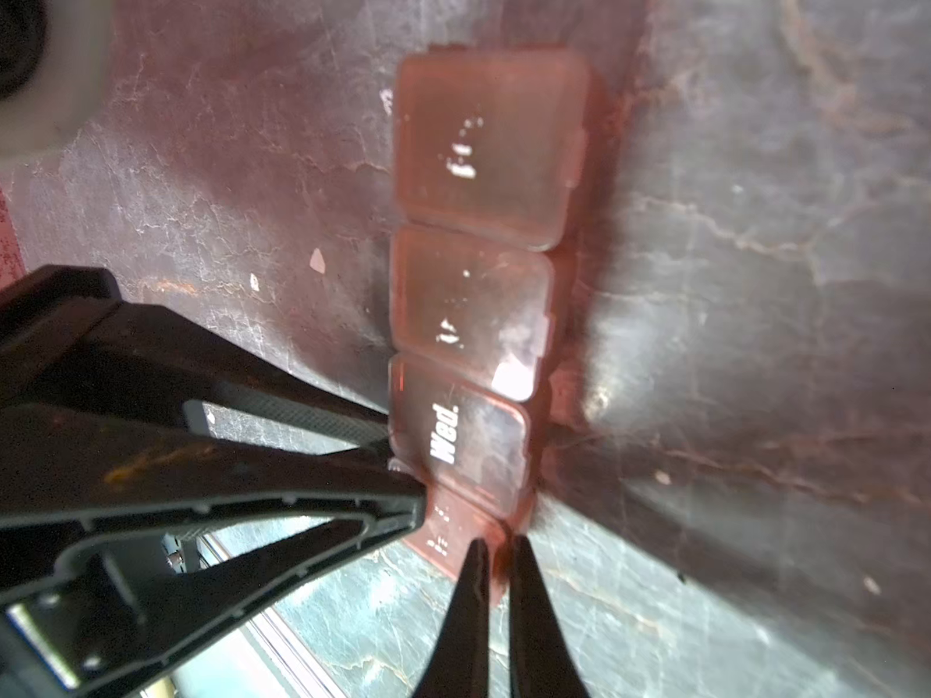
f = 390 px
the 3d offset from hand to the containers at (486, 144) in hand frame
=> Looks like 0.0 inches to the left, 3.3 inches up and 0.6 inches forward.
